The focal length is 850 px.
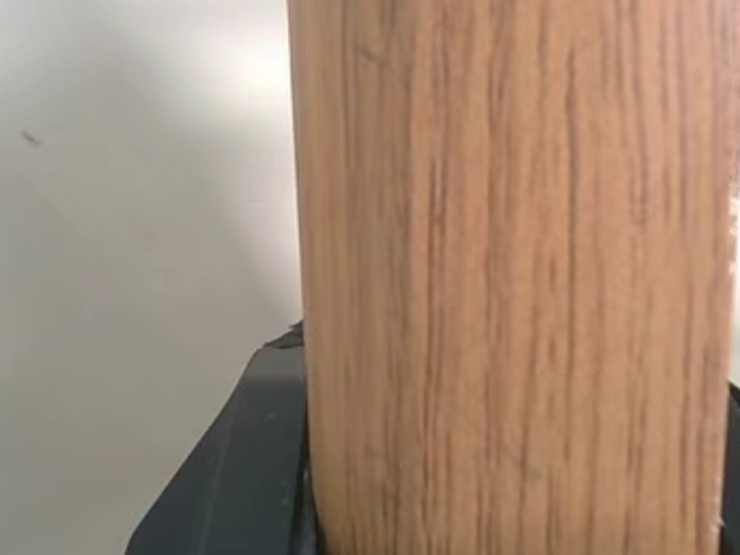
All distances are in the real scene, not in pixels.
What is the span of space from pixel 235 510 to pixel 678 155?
0.039 meters

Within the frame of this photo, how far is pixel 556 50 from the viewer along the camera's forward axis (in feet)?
0.179

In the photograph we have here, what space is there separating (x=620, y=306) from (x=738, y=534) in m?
0.020

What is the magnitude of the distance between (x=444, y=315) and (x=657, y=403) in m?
0.016

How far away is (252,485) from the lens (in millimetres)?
64

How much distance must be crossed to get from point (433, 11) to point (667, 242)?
0.022 m

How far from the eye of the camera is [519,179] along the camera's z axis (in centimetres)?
5.5

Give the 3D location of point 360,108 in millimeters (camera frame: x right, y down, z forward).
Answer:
(-1, -11, 57)

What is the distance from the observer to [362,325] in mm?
59

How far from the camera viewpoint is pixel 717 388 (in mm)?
58

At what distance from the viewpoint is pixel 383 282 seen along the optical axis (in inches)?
2.25

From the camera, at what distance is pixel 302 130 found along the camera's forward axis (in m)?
0.063

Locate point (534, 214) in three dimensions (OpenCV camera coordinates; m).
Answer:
(0.011, -0.004, 0.055)

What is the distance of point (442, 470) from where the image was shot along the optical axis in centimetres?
5.7

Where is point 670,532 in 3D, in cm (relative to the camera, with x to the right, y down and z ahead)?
(2.1, 1.8, 5.8)

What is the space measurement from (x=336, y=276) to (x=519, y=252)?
0.013 m

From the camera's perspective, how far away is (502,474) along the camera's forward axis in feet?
0.187
